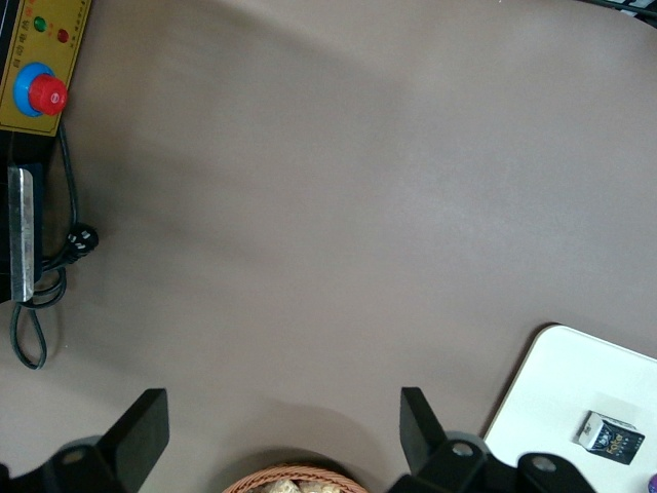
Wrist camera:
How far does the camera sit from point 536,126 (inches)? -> 18.9 in, roughly.
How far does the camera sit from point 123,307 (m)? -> It's about 0.531 m away.
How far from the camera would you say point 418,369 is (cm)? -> It's roughly 53.6 cm from the lens.
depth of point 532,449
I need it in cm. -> Around 58.1 cm.
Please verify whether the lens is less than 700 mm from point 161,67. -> Yep.
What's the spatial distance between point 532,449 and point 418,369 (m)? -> The distance is about 0.226 m.
